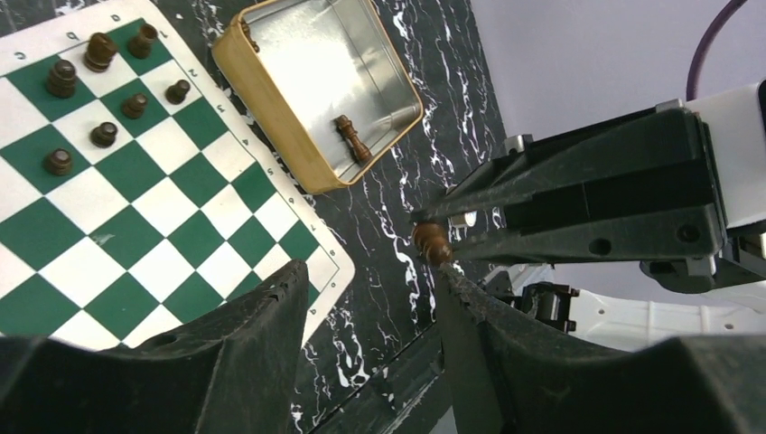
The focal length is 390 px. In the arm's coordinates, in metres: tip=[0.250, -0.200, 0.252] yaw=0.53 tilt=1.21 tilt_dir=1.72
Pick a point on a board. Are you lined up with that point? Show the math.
Board: pixel (144, 237)
Where the gripper would land if it went straight down: (165, 278)
Offset right in the picture ≈ -0.018 m
Offset up in the picture ≈ 0.031 m
Picture right, in the arm's axes = (cos(yaw), sin(yaw)) = (cos(0.53), sin(0.53)) = (0.863, 0.506)
Picture up, in the arm's axes = (-sin(yaw), cos(yaw)) = (-0.506, 0.863)
Move = offset right × picture right + offset up × picture up = -0.018 × (0.863, 0.506) + 0.031 × (-0.506, 0.863) = (-0.031, 0.018) m
Target = tip + move = (0.250, -0.200) + (-0.031, 0.018) = (0.219, -0.182) m
Distance to move = √((-0.031)² + 0.018²) = 0.036 m
Lined up (within 0.02 m)? 0.036 ≥ 0.02, so no
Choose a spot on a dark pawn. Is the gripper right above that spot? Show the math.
Dark pawn: pixel (62, 74)
Where the gripper would land if it went straight down: (165, 278)
Offset right in the picture ≈ -0.085 m
Offset up in the picture ≈ 0.128 m
Picture right, in the arm's axes = (cos(yaw), sin(yaw)) = (cos(0.53), sin(0.53)) = (0.863, 0.506)
Picture up, in the arm's axes = (-sin(yaw), cos(yaw)) = (-0.506, 0.863)
Move = offset right × picture right + offset up × picture up = -0.085 × (0.863, 0.506) + 0.128 × (-0.506, 0.863) = (-0.138, 0.067) m
Target = tip + move = (0.250, -0.200) + (-0.138, 0.067) = (0.112, -0.133) m
Distance to move = √((-0.138)² + 0.067²) = 0.153 m
Lined up (within 0.02 m)? 0.153 ≥ 0.02, so no
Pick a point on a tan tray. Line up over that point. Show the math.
Tan tray: pixel (317, 71)
Where the gripper would land if it went straight down: (165, 278)
Offset right in the picture ≈ 0.139 m
Offset up in the picture ≈ 0.236 m
Picture right, in the arm's axes = (cos(yaw), sin(yaw)) = (cos(0.53), sin(0.53)) = (0.863, 0.506)
Picture up, in the arm's axes = (-sin(yaw), cos(yaw)) = (-0.506, 0.863)
Move = offset right × picture right + offset up × picture up = 0.139 × (0.863, 0.506) + 0.236 × (-0.506, 0.863) = (0.001, 0.274) m
Target = tip + move = (0.250, -0.200) + (0.001, 0.274) = (0.251, 0.074) m
Distance to move = √(0.001² + 0.274²) = 0.274 m
Lined up before the move (within 0.02 m)? 0.274 ≥ 0.02, so no
